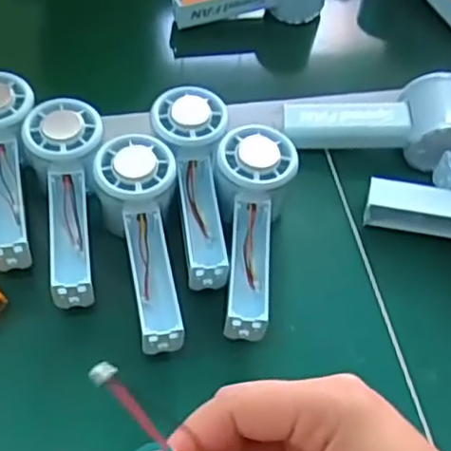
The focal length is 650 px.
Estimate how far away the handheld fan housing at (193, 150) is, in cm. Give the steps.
Opposite edges: (189, 85), (190, 290)
True size ≈ 14.9 cm
Size in pixels = √((190 - 189)² + (290 - 85)²) = 205 px
Distance from the camera = focal length × true size / size in pixels = 650 × 14.9 / 205 = 47.2 cm
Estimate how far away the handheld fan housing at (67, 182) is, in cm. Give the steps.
Opposite edges: (61, 97), (61, 309)
True size ≈ 15.2 cm
Size in pixels = 309 - 97 = 212 px
Distance from the camera = focal length × true size / size in pixels = 650 × 15.2 / 212 = 46.6 cm
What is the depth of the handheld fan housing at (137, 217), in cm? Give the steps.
Opposite edges: (136, 134), (147, 355)
True size ≈ 15.4 cm
Size in pixels = √((147 - 136)² + (355 - 134)²) = 221 px
Distance from the camera = focal length × true size / size in pixels = 650 × 15.4 / 221 = 45.3 cm
